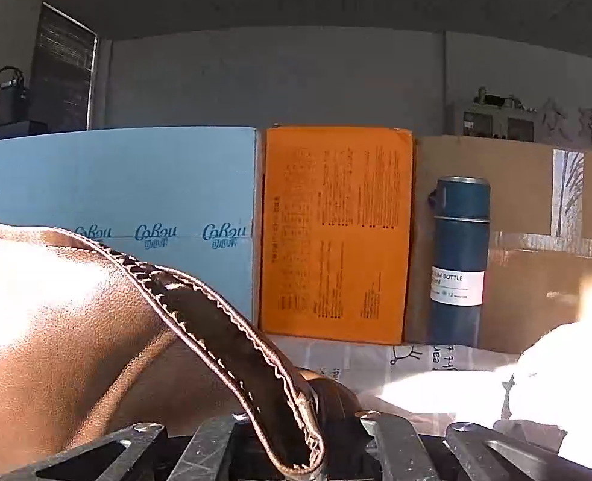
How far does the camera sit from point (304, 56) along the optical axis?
13.138ft

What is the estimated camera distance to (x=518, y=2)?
2885 millimetres

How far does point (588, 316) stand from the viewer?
1.628ft

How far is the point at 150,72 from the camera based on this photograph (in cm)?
416.6

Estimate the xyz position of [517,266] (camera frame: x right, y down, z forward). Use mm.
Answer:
(283, 28, 527)

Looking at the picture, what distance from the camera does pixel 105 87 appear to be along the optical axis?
4198mm

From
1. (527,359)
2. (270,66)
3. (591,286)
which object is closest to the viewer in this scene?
(527,359)

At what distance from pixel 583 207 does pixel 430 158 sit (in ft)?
0.703

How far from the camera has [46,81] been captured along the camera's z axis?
328.2cm

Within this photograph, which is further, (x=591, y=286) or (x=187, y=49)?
(x=187, y=49)

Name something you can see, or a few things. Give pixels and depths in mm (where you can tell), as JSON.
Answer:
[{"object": "jacket", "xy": [34, 331]}, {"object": "orange board", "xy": [334, 235], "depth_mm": 584}, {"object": "printed sheet", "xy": [437, 361]}, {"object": "blue bottle", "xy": [458, 260], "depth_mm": 477}]

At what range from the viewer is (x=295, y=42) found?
4.002m

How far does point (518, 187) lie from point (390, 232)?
178 mm

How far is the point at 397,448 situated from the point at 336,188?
1.693 ft

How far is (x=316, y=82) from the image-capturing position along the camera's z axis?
400.9 cm

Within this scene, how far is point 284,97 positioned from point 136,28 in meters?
1.655

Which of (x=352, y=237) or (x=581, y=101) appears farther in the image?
(x=581, y=101)

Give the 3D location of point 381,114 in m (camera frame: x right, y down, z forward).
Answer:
(0.775, -1.158, 3.961)
